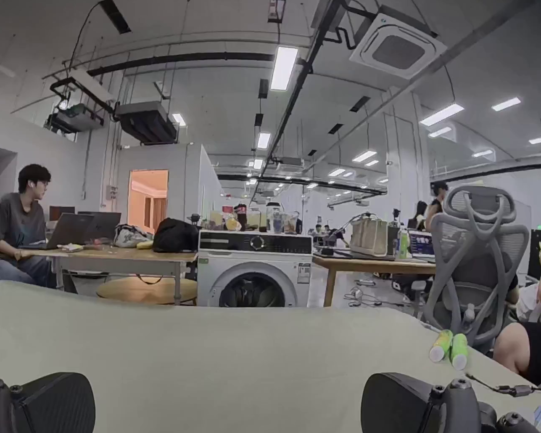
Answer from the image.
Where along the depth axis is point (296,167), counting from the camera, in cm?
Maybe 857cm.
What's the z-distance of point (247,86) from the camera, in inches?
The depth is 258in.
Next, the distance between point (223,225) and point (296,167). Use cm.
Approximately 756cm.
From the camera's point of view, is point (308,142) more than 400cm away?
Yes.
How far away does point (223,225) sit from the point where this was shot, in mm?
Somewhere near 1337mm.
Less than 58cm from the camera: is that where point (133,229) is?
No.
